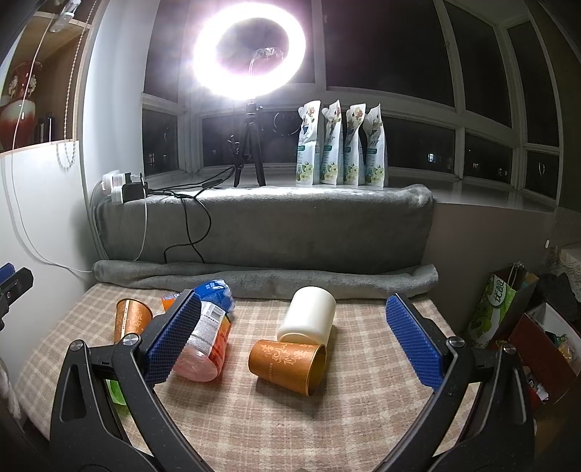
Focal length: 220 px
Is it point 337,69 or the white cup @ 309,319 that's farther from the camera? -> Point 337,69 lies farther out.
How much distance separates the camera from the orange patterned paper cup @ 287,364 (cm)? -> The camera is 22 centimetres from the orange patterned paper cup @ 287,364.
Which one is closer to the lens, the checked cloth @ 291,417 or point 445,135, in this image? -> The checked cloth @ 291,417 sits closer.
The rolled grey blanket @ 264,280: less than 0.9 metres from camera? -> Yes.
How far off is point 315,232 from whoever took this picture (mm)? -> About 429 millimetres from the camera.
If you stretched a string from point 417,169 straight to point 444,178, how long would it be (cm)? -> Just about 20 centimetres.
